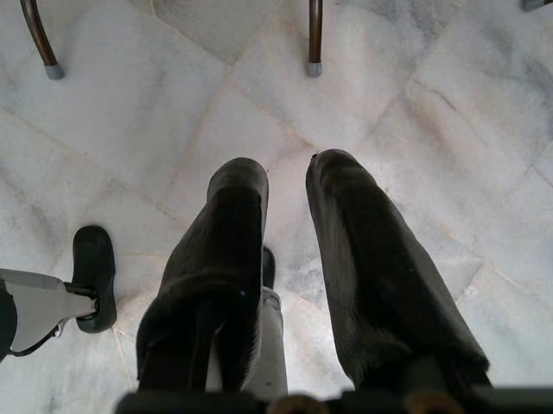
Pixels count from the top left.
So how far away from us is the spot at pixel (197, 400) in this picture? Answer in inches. Close to 2.4 inches.
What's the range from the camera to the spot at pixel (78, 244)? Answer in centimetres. Somewhere near 61.1 centimetres.
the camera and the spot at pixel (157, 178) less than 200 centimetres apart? Yes.
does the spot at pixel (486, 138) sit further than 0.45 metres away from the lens Yes.
